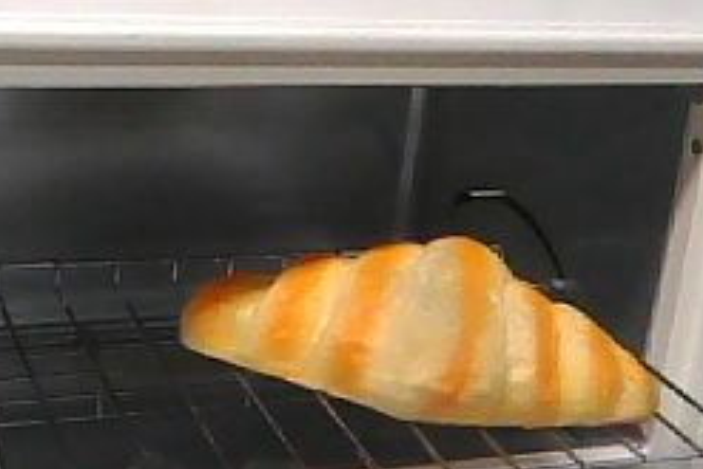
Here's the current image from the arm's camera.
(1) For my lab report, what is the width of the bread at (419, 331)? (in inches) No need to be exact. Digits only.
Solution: 2
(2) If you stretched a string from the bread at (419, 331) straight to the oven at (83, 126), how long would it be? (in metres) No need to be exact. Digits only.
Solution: 0.21
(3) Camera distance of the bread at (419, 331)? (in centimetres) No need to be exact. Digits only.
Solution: 44
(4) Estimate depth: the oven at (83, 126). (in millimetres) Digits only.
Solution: 595
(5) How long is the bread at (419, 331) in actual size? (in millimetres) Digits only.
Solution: 138
